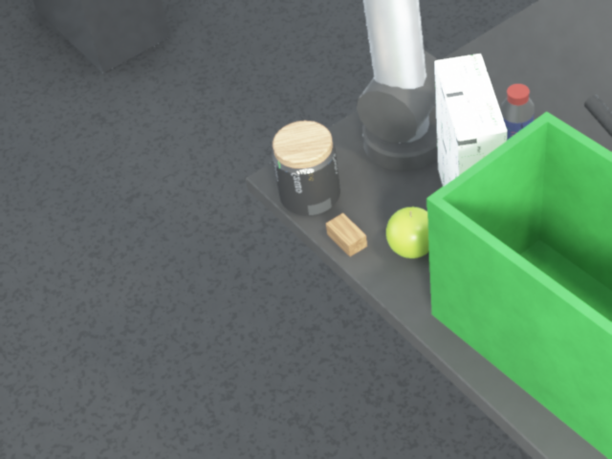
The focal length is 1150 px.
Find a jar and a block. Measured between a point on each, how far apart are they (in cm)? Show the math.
Jar: at (306, 168), depth ≈ 155.5 cm
Block: at (346, 234), depth ≈ 156.5 cm
Gap across the image ≈ 10.4 cm
Depth gap = 156.5 − 155.5 = 1.0 cm
Straight-line distance = √(gap across the image² + depth gap²) = √(10.4² + 1.0²) = 10.4 cm
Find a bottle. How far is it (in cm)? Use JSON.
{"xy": [516, 109], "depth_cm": 161.1}
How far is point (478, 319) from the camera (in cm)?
139.2
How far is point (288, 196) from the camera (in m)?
1.602
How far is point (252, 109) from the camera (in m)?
2.763
